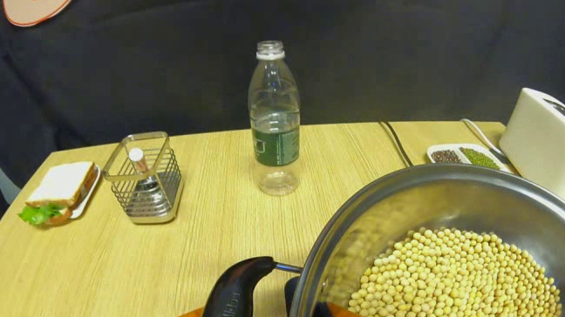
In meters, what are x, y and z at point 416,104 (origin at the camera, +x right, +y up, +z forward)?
(0.306, 0.142, 0.576)

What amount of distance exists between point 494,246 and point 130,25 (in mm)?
646

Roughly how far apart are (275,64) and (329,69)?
0.29 meters

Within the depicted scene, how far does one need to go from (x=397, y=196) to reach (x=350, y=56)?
0.43 m

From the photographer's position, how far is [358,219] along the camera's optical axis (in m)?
0.16

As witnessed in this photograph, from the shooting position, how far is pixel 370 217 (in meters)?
0.17

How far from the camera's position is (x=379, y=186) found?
16.6 cm

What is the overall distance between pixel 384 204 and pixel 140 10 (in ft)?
1.74

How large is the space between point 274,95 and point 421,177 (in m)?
0.17

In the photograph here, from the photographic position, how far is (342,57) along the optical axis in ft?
1.70

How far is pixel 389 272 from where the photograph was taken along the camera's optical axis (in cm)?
17.2

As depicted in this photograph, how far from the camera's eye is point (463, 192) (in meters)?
0.19

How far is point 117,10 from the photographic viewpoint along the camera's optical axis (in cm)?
38.9

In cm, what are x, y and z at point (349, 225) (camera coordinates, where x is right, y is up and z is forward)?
(3.8, -4.2, 14.9)

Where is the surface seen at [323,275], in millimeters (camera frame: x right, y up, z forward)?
(21, -64, 123)

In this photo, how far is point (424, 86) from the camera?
551mm

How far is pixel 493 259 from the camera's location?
162 millimetres
